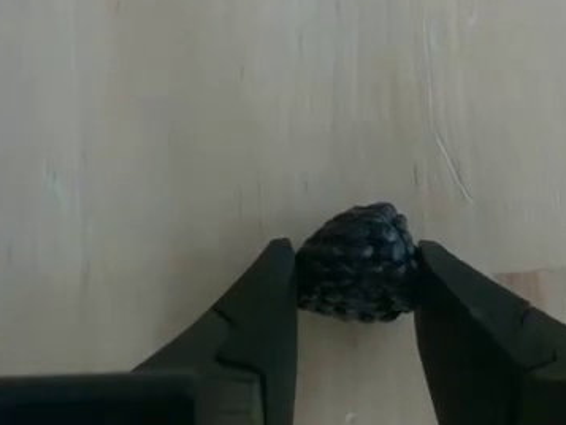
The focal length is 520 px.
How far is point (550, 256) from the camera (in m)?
0.117
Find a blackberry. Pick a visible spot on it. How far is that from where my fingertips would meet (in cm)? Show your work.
Where the fingertips would meet: at (366, 263), depth ≈ 10.9 cm
Blackberry: at (357, 270), depth ≈ 9.6 cm
Ahead = object depth − fingertip depth = 9.6 − 10.9 = -1.3 cm
Right of the fingertips ≈ -0.3 cm
Down from the fingertips ≈ -0.1 cm
Total distance = √(ahead² + right² + down²) = √((-1.3)² + (-0.3)² + (-0.1)²) = 1.3 cm
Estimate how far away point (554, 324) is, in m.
0.069
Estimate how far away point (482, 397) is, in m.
0.069
